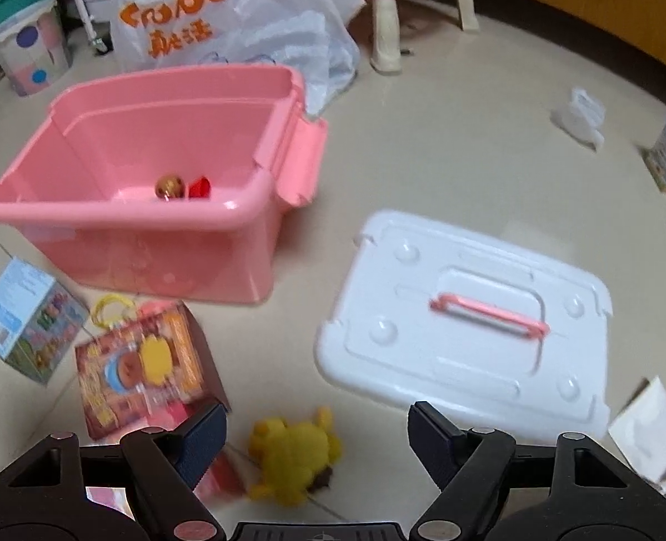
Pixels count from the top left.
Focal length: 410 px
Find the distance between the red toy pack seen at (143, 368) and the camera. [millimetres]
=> 282
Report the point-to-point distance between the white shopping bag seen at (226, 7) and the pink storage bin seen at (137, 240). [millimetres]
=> 375
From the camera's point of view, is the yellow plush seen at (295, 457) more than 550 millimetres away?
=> nope
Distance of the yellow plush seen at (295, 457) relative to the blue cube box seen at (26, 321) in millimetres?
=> 265
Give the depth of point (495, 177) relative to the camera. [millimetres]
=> 481
